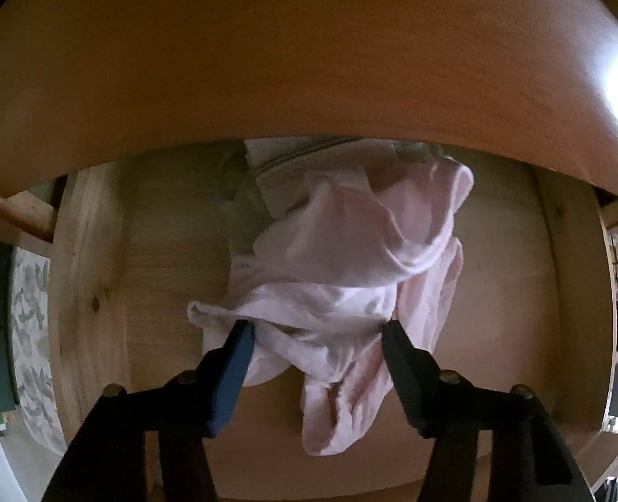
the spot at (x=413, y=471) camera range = 5 in
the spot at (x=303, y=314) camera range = 4 in
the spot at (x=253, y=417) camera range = 5 in
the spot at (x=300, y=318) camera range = 4 in
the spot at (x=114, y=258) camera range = 6 in
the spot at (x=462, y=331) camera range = 6 in
